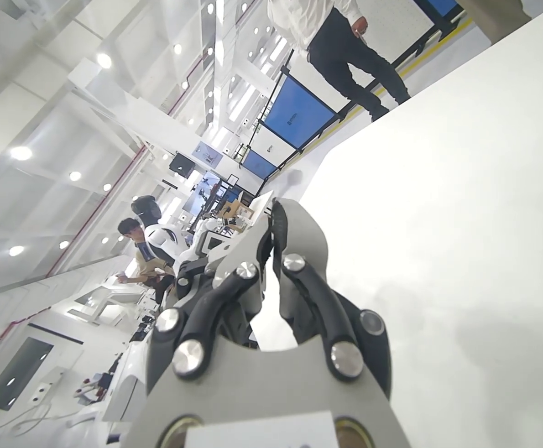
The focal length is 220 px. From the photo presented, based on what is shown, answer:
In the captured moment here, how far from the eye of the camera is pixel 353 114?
2.58 m

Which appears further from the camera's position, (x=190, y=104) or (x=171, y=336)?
(x=190, y=104)

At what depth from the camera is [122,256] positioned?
574.1cm

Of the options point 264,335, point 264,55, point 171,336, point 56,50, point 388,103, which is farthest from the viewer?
point 264,55

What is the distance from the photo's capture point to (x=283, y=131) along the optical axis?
12.454 feet

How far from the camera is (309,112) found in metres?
3.12

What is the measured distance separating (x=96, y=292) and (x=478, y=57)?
23.361 feet

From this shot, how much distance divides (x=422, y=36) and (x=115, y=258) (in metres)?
7.30

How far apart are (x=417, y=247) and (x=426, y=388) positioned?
0.433ft

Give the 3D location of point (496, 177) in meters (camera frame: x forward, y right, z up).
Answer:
(0.195, 0.222, 0.047)

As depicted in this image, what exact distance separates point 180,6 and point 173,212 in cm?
413.6

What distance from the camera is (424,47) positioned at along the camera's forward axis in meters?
1.80

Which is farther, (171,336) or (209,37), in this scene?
(209,37)

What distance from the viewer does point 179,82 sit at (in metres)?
4.71

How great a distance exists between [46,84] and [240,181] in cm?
335.6

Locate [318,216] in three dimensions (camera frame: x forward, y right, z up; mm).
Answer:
(489, 118, 20)

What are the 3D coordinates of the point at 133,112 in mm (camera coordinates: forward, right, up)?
(3210, -2172, 1794)

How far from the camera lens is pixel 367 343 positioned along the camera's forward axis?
2.50 inches

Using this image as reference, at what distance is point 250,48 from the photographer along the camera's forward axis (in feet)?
16.35

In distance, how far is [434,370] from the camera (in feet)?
0.54

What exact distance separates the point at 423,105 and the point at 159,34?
16.086 feet

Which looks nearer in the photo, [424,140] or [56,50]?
[424,140]

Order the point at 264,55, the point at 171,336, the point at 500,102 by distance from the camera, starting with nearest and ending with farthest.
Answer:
the point at 171,336
the point at 500,102
the point at 264,55
